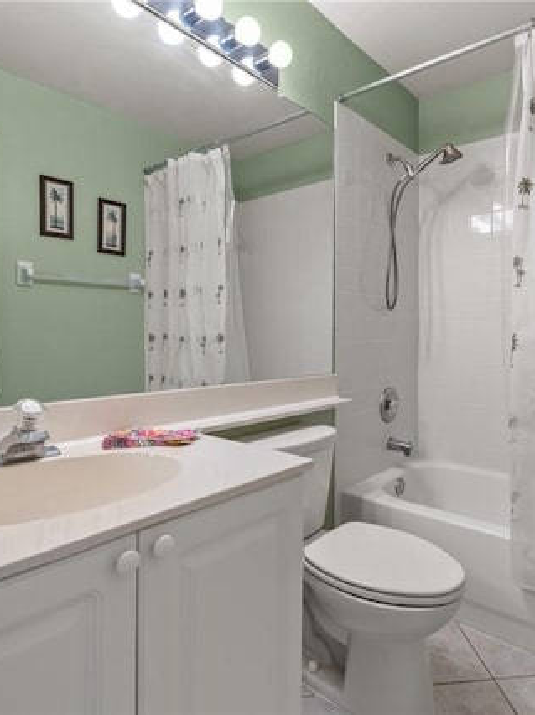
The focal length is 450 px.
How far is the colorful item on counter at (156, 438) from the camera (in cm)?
106.5
